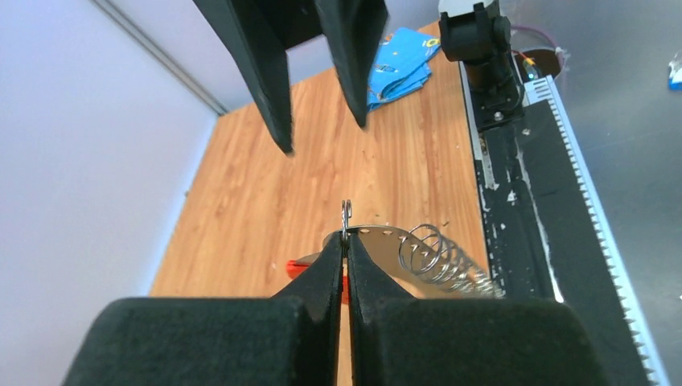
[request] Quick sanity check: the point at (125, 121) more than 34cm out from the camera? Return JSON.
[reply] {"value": true}
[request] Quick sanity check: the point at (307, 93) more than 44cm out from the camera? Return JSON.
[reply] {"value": true}
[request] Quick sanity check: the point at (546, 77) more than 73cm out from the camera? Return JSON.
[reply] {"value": false}
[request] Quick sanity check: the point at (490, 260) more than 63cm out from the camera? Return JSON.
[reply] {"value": false}
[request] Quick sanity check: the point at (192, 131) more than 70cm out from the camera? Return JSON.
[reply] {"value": true}
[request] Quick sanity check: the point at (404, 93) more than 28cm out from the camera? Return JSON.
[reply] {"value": true}
